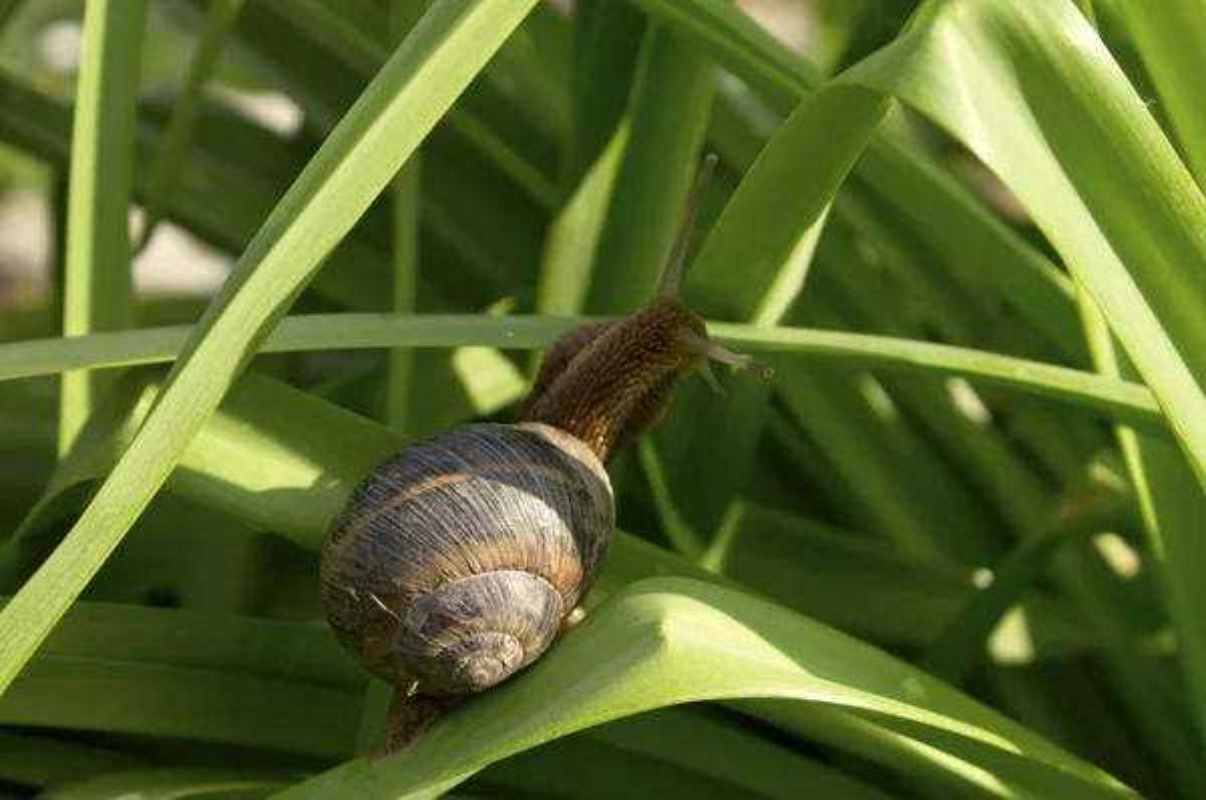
gripper aperture needed for the brown striped shell at pixel 467,555 in centimetres?
3.1
i need the depth for the brown striped shell at pixel 467,555
(in centimetres)
20.6
